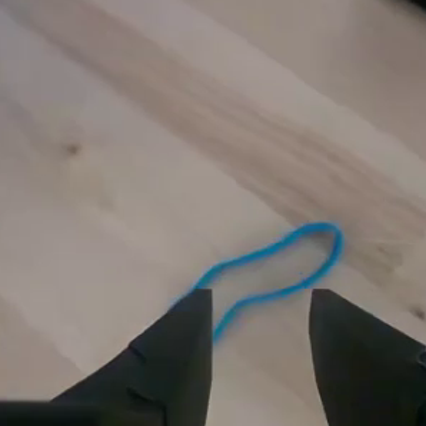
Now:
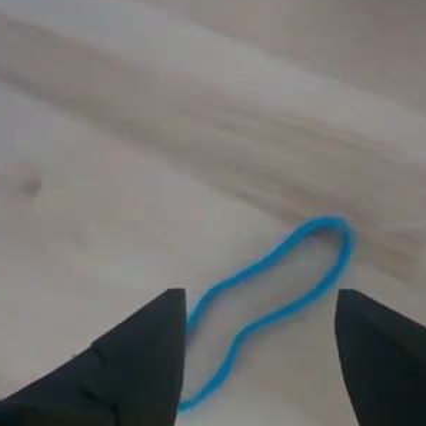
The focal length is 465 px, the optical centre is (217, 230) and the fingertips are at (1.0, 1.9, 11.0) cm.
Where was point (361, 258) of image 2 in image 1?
[347, 261]
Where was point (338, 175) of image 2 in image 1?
[340, 190]
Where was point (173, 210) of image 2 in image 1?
[196, 193]
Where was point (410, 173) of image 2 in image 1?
[399, 201]
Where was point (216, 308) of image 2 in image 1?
[219, 281]
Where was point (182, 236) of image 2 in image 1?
[199, 216]
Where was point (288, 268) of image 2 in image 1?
[285, 258]
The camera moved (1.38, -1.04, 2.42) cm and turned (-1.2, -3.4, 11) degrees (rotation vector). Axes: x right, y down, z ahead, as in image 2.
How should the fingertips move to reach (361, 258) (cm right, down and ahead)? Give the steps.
In image 1: (347, 261)
Lens distortion: small
Corrected for the turn = (347, 261) rotated by (1.2, 3.4, -11) degrees = (380, 223)
Disparity in y = 223 - 258 = -35 px
Pixels from centre = 223 - 230 = -7 px
Depth = (focal length * move down - pixels from centre * move ahead) / disparity = (465 * (-1.04) - (-7) * 2.42) / (-35) = (-483.6 - (-16.94)) / (-35) = -466.66 / (-35) = 13.3 cm
Right of the camera = (x - centre x) * depth / focal length = (361 - 217) * 13.3 / 465 = 4.1 cm
Down from the camera = (y - centre y) * depth / focal length = (258 - 230) * 13.3 / 465 = 0.8 cm
From the fingertips = (right, down, depth) - fingertips = (4.1, 0.8, 13.3) - (1.0, 1.9, 11.0) = (3.1, -1.1, 2.3) cm
Between the fingers? no
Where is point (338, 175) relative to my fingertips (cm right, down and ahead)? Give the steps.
In image 1: (340, 190)
Lens distortion: small
Corrected for the turn = (340, 190) rotated by (1.2, 3.4, -11) degrees = (359, 154)
Disparity in x = 359 - 338 = 21 px
Pixels from centre = 359 - 217 = 142 px
Depth = (focal length * move right - pixels from centre * move ahead) / disparity = (465 * 1.38 - 142 * 2.42) / 21 = (641.7 - 343.64) / 21 = 298.06 / 21 = 14.2 cm
Right of the camera = (x - centre x) * depth / focal length = (338 - 217) * 14.2 / 465 = 3.7 cm
Down from the camera = (y - centre y) * depth / focal length = (175 - 230) * 14.2 / 465 = -1.7 cm
From the fingertips = (right, down, depth) - fingertips = (3.7, -1.7, 14.2) - (1.0, 1.9, 11.0) = (2.7, -3.6, 3.2) cm
Between the fingers? no
